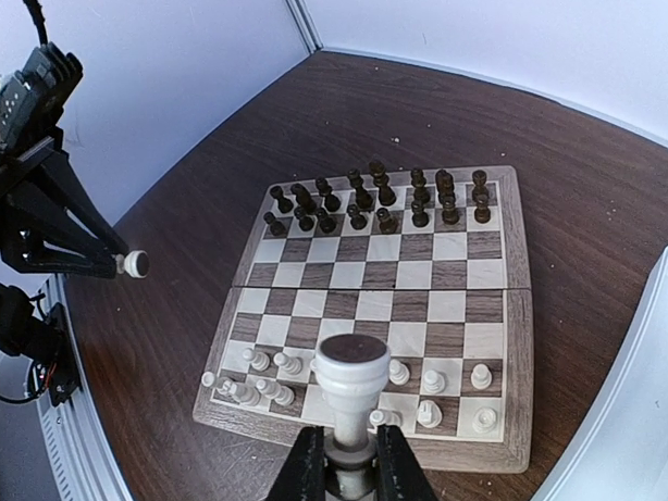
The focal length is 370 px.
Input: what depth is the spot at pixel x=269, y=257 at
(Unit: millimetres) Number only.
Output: 382
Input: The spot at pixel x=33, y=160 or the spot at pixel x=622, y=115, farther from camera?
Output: spot at pixel x=622, y=115
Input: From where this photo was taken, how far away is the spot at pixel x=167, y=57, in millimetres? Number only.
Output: 566
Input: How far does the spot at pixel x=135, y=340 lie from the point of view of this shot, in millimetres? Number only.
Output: 419
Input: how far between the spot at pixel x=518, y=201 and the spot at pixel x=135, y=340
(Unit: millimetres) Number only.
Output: 471
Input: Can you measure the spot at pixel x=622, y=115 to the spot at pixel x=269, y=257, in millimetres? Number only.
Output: 482
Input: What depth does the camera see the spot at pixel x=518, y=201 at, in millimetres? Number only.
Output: 317
